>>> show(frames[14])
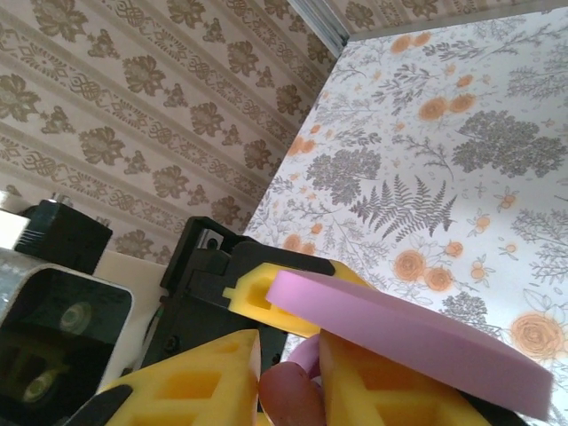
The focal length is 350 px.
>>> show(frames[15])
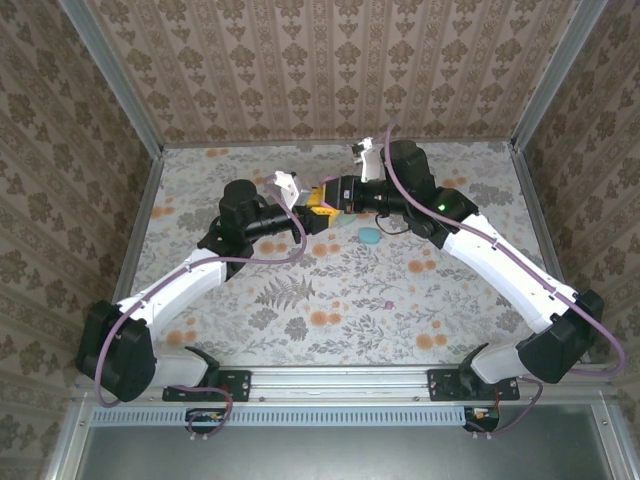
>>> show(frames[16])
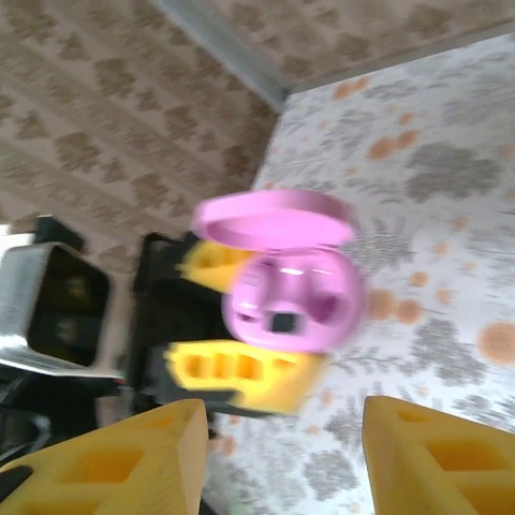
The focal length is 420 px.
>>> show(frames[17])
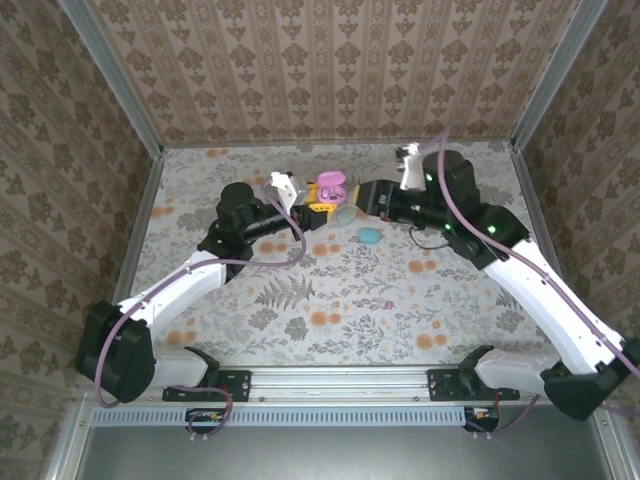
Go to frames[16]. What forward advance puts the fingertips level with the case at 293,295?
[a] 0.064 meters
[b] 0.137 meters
a
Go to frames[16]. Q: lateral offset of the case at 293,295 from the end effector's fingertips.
Right: 0.004 meters.
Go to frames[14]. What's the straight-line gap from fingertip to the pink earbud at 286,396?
0.013 meters.
